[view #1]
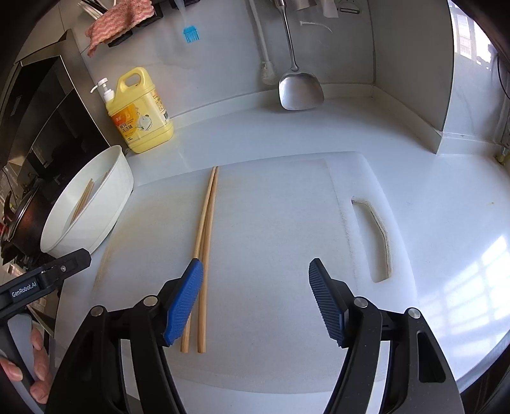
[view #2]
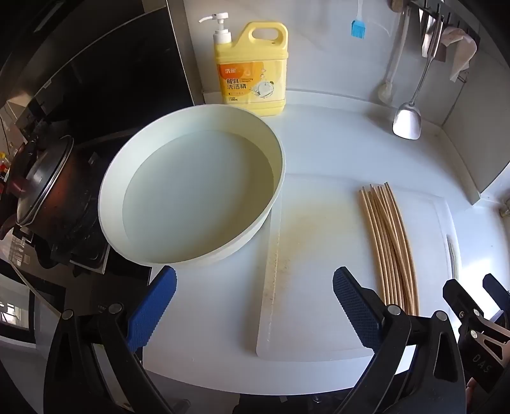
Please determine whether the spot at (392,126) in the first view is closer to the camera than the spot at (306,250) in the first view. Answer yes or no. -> no
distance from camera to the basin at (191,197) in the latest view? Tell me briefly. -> 284 millimeters from the camera.
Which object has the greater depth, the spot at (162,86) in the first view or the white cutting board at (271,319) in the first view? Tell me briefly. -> The spot at (162,86) in the first view, it's more distant.
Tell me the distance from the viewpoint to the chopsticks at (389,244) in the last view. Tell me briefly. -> Roughly 236 millimeters.
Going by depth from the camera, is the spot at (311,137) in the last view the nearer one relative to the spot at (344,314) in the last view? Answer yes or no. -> no
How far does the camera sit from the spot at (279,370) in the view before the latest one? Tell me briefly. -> Roughly 117 millimeters from the viewpoint.
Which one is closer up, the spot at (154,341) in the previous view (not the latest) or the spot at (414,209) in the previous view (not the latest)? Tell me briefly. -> It's the spot at (154,341) in the previous view (not the latest).
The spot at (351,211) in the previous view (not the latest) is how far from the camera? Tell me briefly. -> Roughly 189 millimeters from the viewpoint.
